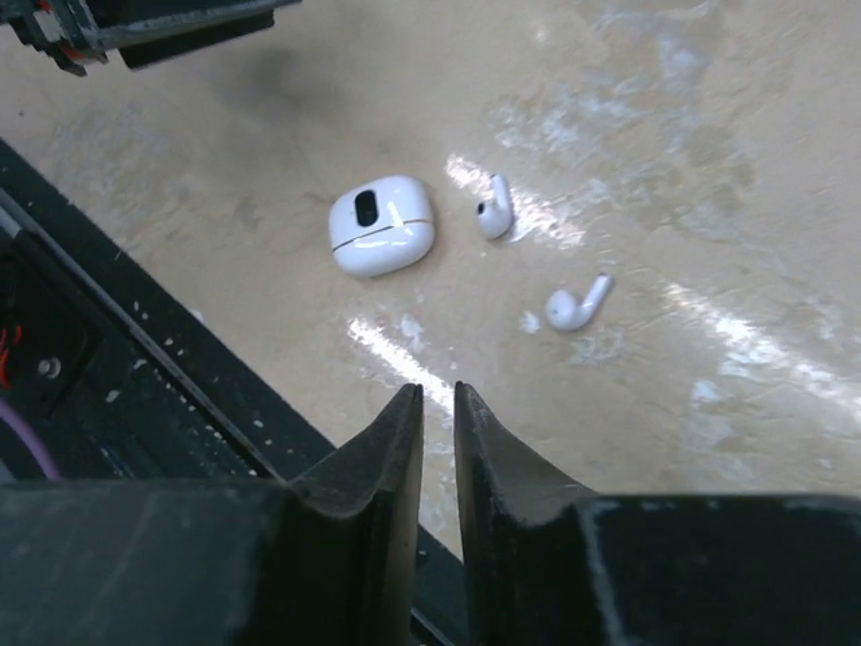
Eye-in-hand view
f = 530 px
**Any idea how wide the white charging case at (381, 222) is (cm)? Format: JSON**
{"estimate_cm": 5.1}

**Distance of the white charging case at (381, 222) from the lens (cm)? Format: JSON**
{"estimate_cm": 24.8}

